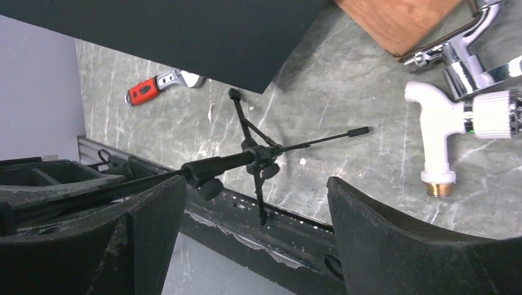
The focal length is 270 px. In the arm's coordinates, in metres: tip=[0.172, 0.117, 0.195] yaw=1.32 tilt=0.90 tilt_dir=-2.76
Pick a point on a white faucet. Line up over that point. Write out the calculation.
White faucet: pixel (440, 120)
Spot straight below the gripper: (362, 138)
Offset right in the picture ~ 0.073 m
Offset up in the picture ~ 0.026 m
Picture right, in the arm's axes = (cos(yaw), sin(yaw)) = (cos(1.32), sin(1.32)) = (0.248, 0.969)
Picture up, in the arm's axes = (-sin(yaw), cos(yaw)) = (-0.969, 0.248)
Move = offset right * picture right + offset up * picture up = 0.073 * (0.248, 0.969) + 0.026 * (-0.969, 0.248) = (-0.007, 0.077) m
Goal = tip + move = (0.172, 0.117) + (-0.007, 0.077) = (0.165, 0.194) m
Distance to move = sqrt((-0.007)**2 + 0.077**2) = 0.077 m
Lined up to begin with (within 0.02 m)? 0.077 >= 0.02, so no
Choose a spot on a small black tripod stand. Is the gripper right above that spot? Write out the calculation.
Small black tripod stand: pixel (252, 161)
Spot straight below the gripper: (362, 138)
Offset right in the picture ~ -0.091 m
Offset up in the picture ~ -0.023 m
Picture right, in the arm's axes = (cos(yaw), sin(yaw)) = (cos(1.32), sin(1.32)) = (0.248, 0.969)
Picture up, in the arm's axes = (-sin(yaw), cos(yaw)) = (-0.969, 0.248)
Move = offset right * picture right + offset up * picture up = -0.091 * (0.248, 0.969) + (-0.023) * (-0.969, 0.248) = (0.000, -0.094) m
Goal = tip + move = (0.172, 0.117) + (0.000, -0.094) = (0.172, 0.023) m
Distance to move = sqrt(0.000**2 + (-0.094)**2) = 0.094 m
Lined up (within 0.02 m)? 0.094 >= 0.02, so no
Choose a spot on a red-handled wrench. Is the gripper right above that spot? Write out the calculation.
Red-handled wrench: pixel (151, 89)
Spot straight below the gripper: (362, 138)
Offset right in the picture ~ -0.383 m
Offset up in the picture ~ 0.060 m
Picture right, in the arm's axes = (cos(yaw), sin(yaw)) = (cos(1.32), sin(1.32)) = (0.248, 0.969)
Picture up, in the arm's axes = (-sin(yaw), cos(yaw)) = (-0.969, 0.248)
Move = offset right * picture right + offset up * picture up = -0.383 * (0.248, 0.969) + 0.060 * (-0.969, 0.248) = (-0.153, -0.356) m
Goal = tip + move = (0.172, 0.117) + (-0.153, -0.356) = (0.019, -0.239) m
Distance to move = sqrt((-0.153)**2 + (-0.356)**2) = 0.387 m
Lined up (within 0.02 m)? 0.387 >= 0.02, so no
